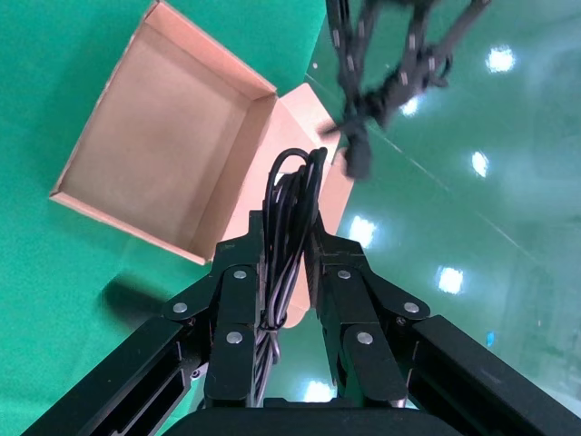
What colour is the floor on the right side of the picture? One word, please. Green
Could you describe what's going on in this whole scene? A black two-fingered gripper is holding a tied bundle of dark cable near an open, empty cardboard box. The box sits on a matte green surface, and a shiny green floor with bright light reflections is visible to the right. Another dark mechanical device appears blurred near the top.
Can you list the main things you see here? Open cardboard box, bundled black cable, black gripper, another blurry black mechanism, green surfaces
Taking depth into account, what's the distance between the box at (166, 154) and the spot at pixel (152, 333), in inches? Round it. In the real scene, the box at (166, 154) and the spot at pixel (152, 333) are separated by 16 inches, point to point.
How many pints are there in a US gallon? There are 8 US pints in a US gallon.
